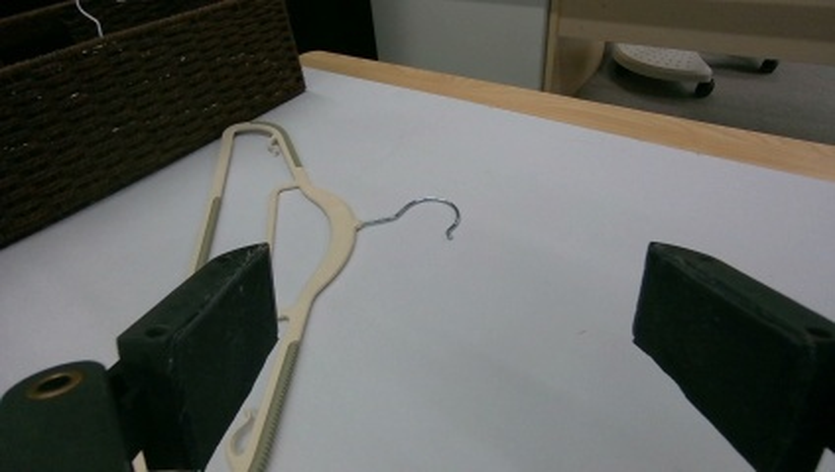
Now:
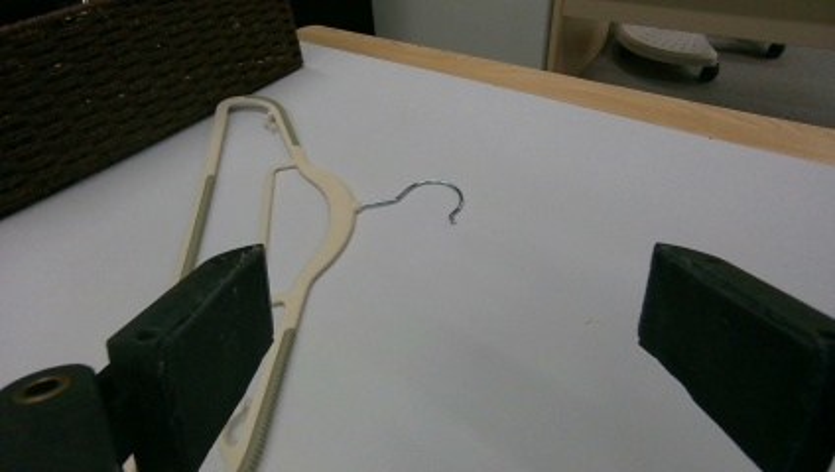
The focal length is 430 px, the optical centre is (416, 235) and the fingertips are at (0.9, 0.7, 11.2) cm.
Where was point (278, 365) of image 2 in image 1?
[282, 377]
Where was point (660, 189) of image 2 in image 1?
[650, 203]
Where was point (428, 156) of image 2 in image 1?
[426, 174]
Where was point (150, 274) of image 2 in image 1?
[158, 292]
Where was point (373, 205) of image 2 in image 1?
[372, 223]
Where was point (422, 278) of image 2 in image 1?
[420, 292]
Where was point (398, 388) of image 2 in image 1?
[399, 398]
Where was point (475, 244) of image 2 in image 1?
[472, 259]
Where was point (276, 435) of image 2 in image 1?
[281, 445]
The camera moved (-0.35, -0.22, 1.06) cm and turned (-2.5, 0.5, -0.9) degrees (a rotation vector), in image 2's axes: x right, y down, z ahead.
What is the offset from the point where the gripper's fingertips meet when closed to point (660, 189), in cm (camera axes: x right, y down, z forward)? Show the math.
In image 1: (650, 203)
Lens distortion: small
With the camera's turn undone = (650, 203) rotated by (2.5, -0.5, 0.9) degrees = (647, 188)
Disparity in x = 647 - 660 = -13 px
Pixels from centre = 647 - 416 = 231 px
Depth = (focal length * move right - pixels from centre * move ahead) / disparity = (430 * (-0.35) - 231 * 1.06) / (-13) = (-150.5 - 244.86) / (-13) = -395.36 / (-13) = 30.4 cm
Right of the camera ≈ 17.4 cm
Down from the camera ≈ -3.3 cm
From the fingertips = (right, down, depth) - fingertips = (17.4, -3.3, 30.4) - (0.9, 0.7, 11.2) = (16.5, -4.0, 19.2) cm
If I closed now, would that point be between the fingertips? no
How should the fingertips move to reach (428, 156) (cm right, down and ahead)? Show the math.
In image 1: (426, 174)
Lens distortion: small
With the camera's turn undone = (426, 174) rotated by (2.5, -0.5, 0.9) degrees = (423, 155)
Disparity in x = 423 - 428 = -5 px, too small to triangulate
Depth by eye ≈ 36.4 cm
Right of the camera = (x - centre x) * depth / focal length = (428 - 416) * 36.4 / 430 = 1.0 cm
Down from the camera = (y - centre y) * depth / focal length = (156 - 235) * 36.4 / 430 = -6.7 cm
From the fingertips = (right, down, depth) - fingertips = (1.0, -6.7, 36.4) - (0.9, 0.7, 11.2) = (0.1, -7.4, 25.2) cm
If I closed now, would that point be between the fingertips? no
